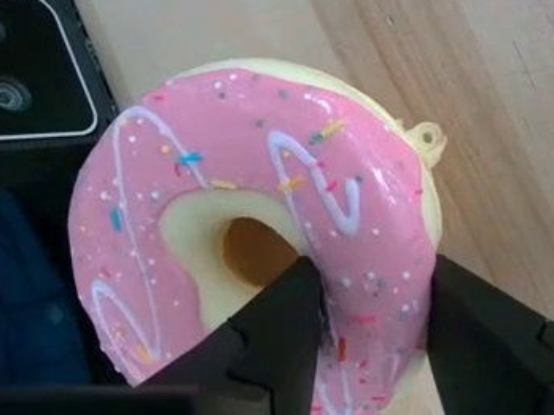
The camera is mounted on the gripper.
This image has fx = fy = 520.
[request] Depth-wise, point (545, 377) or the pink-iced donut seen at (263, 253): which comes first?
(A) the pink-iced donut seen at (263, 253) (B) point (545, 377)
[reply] B
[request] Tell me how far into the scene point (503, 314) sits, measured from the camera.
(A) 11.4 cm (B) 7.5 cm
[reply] B
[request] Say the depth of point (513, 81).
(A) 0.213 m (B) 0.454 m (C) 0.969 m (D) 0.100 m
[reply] D
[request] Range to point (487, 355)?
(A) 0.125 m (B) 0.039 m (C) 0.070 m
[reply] C
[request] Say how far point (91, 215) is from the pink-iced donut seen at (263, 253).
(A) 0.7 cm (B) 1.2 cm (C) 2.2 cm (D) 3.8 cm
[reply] D
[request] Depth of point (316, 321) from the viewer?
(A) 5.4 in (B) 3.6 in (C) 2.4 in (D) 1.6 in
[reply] B
